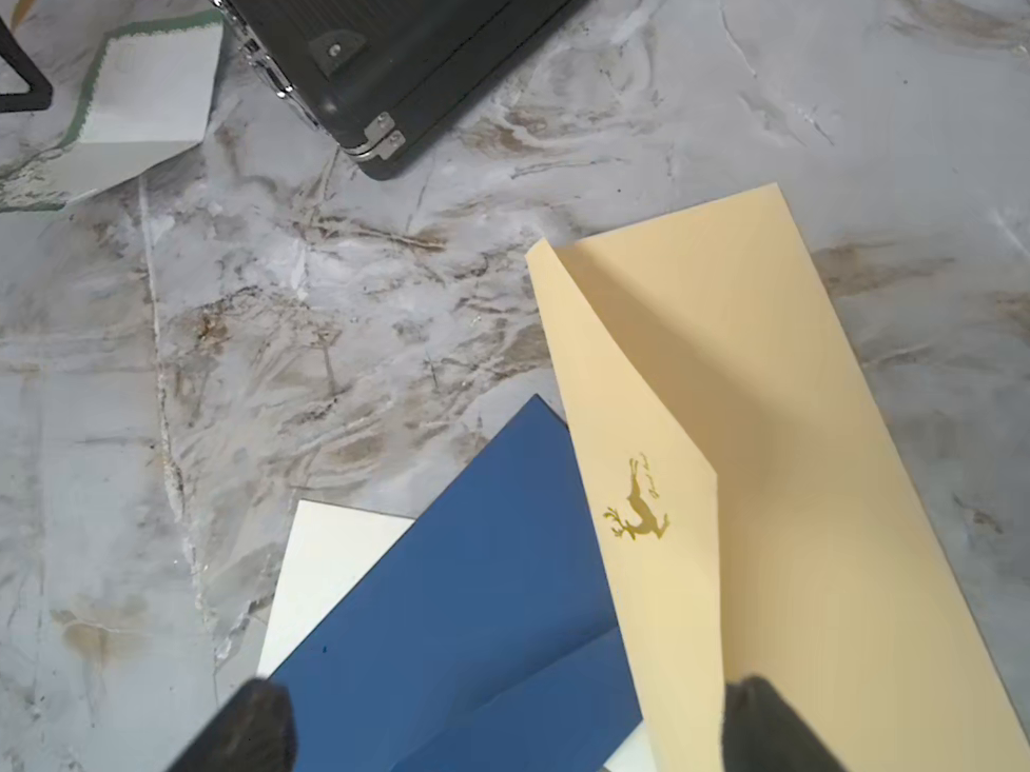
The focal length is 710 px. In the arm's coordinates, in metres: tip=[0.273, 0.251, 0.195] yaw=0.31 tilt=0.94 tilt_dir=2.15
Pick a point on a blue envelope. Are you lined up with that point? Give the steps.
Blue envelope: at (453, 590)
Going straight down, the gripper lands at: (673, 682)
Gap right in the picture: about -0.087 m
Gap up in the picture: about 0.029 m
Picture right, in the arm's axes = (cos(yaw), sin(yaw)) = (cos(0.31), sin(0.31)) = (0.952, 0.305)
Picture up, in the arm's axes = (-sin(yaw), cos(yaw)) = (-0.305, 0.952)
Move = gap right * picture right + gap up * picture up = -0.087 * (0.952, 0.305) + 0.029 * (-0.305, 0.952) = (-0.092, 0.001) m
New position = tip + move = (0.273, 0.251) + (-0.092, 0.001) = (0.181, 0.252) m
Distance to move = sqrt((-0.092)^2 + 0.001^2) = 0.092 m
Lined up (within 0.02 m)? 0.092 >= 0.02, so no
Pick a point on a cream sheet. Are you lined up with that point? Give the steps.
Cream sheet: at (328, 570)
Going straight down, the gripper lands at: (673, 682)
Gap right in the picture: about -0.148 m
Gap up in the picture: about 0.038 m
Picture right, in the arm's axes = (cos(yaw), sin(yaw)) = (cos(0.31), sin(0.31)) = (0.952, 0.305)
Picture up, in the arm's axes = (-sin(yaw), cos(yaw)) = (-0.305, 0.952)
Move = gap right * picture right + gap up * picture up = -0.148 * (0.952, 0.305) + 0.038 * (-0.305, 0.952) = (-0.152, -0.009) m
New position = tip + move = (0.273, 0.251) + (-0.152, -0.009) = (0.121, 0.242) m
Distance to move = sqrt((-0.152)^2 + (-0.009)^2) = 0.152 m
Lined up (within 0.02 m)? 0.152 >= 0.02, so no
